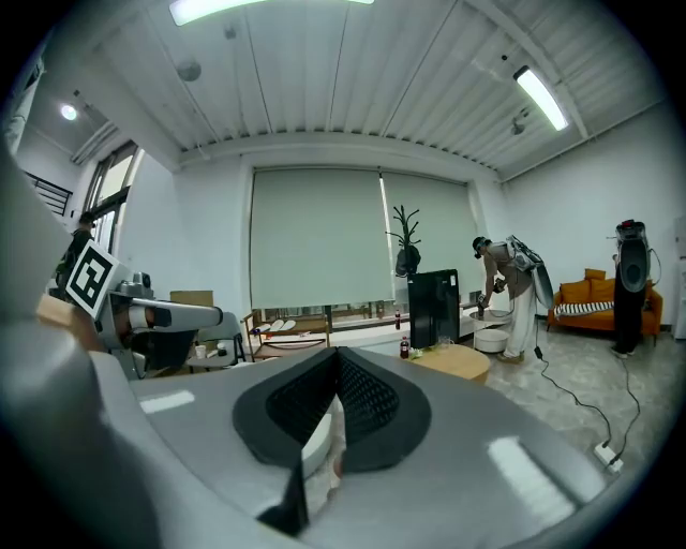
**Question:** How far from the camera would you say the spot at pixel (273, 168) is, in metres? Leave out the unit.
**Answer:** 1.861

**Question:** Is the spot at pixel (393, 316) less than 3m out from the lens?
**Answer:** Yes

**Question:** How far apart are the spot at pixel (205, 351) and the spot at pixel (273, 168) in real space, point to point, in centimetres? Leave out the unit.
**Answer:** 217.0

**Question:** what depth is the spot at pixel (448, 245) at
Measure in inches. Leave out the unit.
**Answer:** 82.2

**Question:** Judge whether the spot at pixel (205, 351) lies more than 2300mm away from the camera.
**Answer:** No

